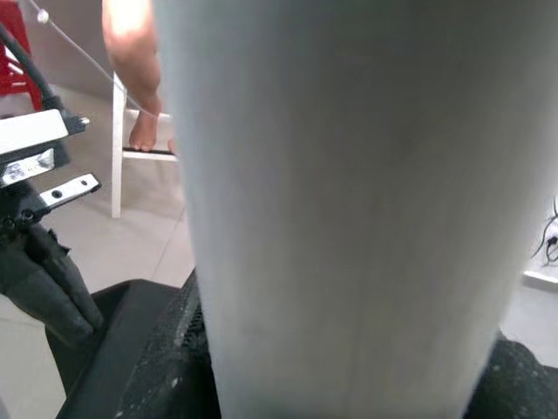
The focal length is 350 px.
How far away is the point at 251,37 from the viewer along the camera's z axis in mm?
40

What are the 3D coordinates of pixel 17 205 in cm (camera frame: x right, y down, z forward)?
(-14.6, 0.0, 19.9)

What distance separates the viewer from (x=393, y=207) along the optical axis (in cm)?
4.5

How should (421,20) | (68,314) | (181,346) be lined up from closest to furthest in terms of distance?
(421,20), (181,346), (68,314)

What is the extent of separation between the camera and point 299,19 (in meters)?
0.038

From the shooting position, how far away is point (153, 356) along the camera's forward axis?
0.061 m

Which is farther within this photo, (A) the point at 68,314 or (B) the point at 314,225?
(A) the point at 68,314

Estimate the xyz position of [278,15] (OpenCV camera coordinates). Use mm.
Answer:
(0, -21, 39)

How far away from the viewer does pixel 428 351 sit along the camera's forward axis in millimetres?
57

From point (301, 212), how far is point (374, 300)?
0.057ft

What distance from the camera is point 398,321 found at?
53 mm

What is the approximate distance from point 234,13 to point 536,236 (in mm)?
55

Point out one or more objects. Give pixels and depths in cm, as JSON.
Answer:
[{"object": "leg", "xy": [348, 200], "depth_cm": 4.5}]

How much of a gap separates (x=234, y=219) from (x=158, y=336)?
29mm

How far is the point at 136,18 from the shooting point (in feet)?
2.673

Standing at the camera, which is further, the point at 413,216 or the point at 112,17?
the point at 112,17

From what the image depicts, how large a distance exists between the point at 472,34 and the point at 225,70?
0.090 ft

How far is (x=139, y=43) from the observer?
2.746 feet
